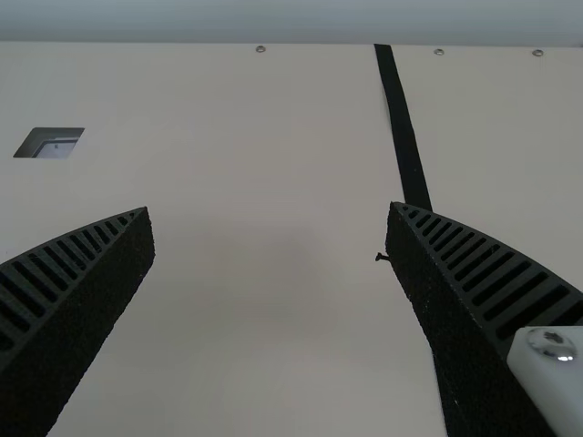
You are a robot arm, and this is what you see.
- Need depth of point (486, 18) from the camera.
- about 53.2 cm
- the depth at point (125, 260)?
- about 10.1 cm
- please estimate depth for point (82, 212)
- about 34.3 cm
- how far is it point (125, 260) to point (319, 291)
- about 20.7 cm
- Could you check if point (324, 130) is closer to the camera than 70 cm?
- yep
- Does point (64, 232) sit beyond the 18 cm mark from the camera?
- yep
